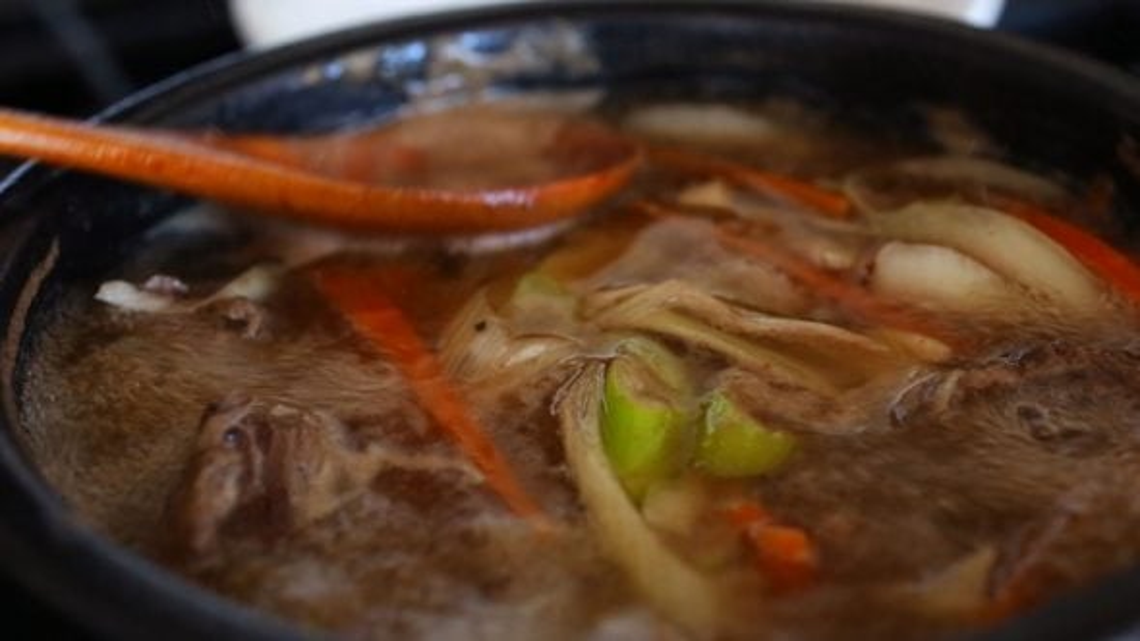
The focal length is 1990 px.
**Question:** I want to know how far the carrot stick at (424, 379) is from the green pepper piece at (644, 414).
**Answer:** approximately 47 millimeters

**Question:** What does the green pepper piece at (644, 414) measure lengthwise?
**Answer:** approximately 26 millimeters

